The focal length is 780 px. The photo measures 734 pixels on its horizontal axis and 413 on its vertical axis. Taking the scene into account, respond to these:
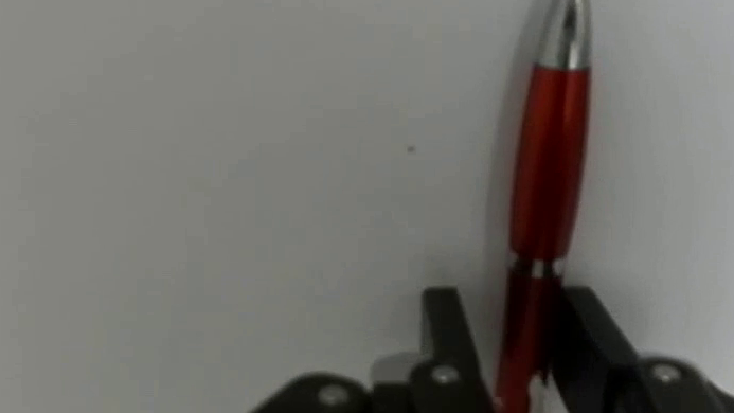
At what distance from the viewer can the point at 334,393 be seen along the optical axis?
0.118 m

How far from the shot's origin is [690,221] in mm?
159

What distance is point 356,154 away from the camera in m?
0.162

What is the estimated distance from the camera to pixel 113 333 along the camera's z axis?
0.620ft

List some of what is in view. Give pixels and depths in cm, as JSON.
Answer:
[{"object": "red pen", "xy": [551, 158], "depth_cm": 14.9}]

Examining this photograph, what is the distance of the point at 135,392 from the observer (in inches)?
7.73

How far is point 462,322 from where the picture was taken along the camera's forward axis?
0.488 feet

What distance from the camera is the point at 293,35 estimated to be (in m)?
0.153

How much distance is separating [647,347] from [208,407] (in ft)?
0.352

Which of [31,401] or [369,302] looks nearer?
[369,302]

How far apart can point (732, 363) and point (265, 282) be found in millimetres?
107

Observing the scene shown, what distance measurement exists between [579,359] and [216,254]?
0.082 m

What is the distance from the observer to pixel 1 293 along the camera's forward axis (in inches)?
7.41

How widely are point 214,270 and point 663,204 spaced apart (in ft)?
0.323

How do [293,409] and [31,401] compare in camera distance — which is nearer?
[293,409]

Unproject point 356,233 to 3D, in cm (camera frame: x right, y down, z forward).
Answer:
(-0.2, 0.6, 17.0)

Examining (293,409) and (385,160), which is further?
(385,160)

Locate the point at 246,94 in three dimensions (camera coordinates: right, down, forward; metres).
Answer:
(-0.025, -0.023, 0.159)
